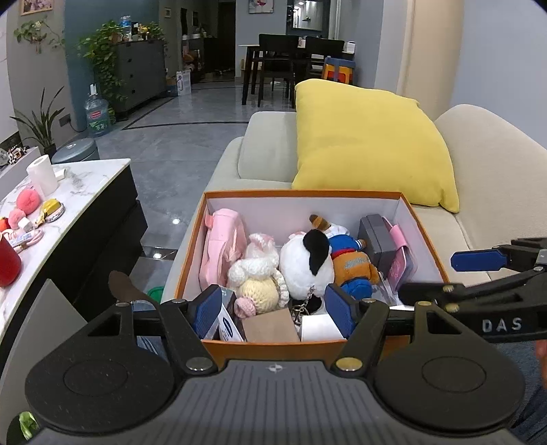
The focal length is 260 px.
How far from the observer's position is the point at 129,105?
2.397m

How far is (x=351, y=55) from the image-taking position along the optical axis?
2.004 m

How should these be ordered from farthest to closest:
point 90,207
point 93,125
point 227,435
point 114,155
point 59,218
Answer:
point 93,125 → point 114,155 → point 90,207 → point 59,218 → point 227,435

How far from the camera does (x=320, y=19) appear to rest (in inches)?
117.70

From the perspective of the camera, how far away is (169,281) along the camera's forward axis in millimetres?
427

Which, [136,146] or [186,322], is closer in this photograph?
[186,322]

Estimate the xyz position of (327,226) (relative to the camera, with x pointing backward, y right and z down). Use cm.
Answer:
(-36.3, 7.8, -0.3)

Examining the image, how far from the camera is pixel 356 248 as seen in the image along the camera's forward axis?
34.6 cm

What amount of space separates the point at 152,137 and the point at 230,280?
6.756 ft

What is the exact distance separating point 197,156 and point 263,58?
1.518 meters

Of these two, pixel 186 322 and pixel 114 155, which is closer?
pixel 186 322

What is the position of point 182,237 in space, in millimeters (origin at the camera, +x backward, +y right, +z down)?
(-992, -379, 38)

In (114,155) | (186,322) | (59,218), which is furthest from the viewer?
(114,155)

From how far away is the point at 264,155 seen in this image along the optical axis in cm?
64.0

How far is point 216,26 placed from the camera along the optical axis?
10.958 ft

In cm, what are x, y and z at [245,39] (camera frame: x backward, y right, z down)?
(-331.4, -48.0, -311.5)

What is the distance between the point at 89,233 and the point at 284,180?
54.4cm

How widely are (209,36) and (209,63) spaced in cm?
55.4

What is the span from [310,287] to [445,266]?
0.985 ft

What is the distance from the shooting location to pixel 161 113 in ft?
8.060

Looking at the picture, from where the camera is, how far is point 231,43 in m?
3.509

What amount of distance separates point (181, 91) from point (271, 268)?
3.682 metres

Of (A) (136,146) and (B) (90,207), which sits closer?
(B) (90,207)
